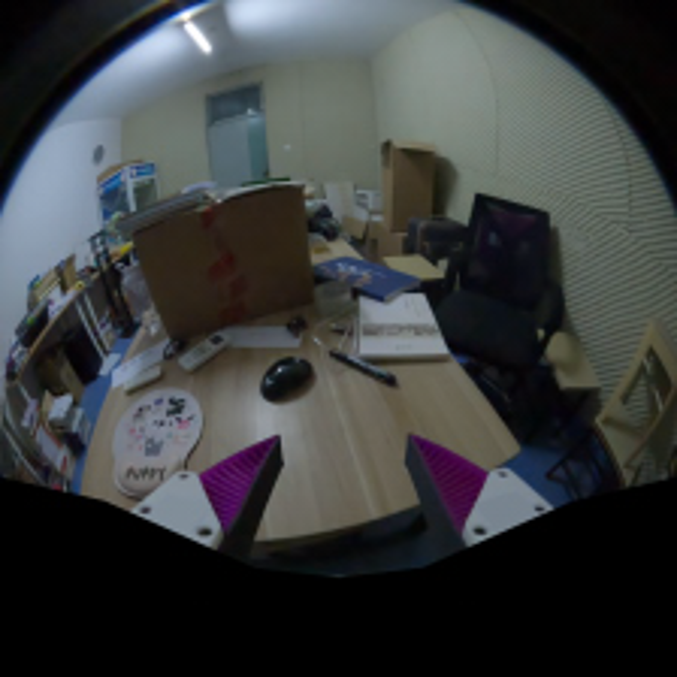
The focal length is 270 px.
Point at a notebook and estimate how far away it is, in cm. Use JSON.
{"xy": [406, 327], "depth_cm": 56.1}
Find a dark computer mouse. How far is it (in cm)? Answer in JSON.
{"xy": [288, 376], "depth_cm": 45.2}
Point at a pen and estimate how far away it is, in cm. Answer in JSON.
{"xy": [355, 364], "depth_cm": 49.1}
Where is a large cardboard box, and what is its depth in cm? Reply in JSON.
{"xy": [237, 258], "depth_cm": 56.1}
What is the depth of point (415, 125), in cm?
200.1
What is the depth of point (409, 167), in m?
1.79
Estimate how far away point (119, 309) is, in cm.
203.6
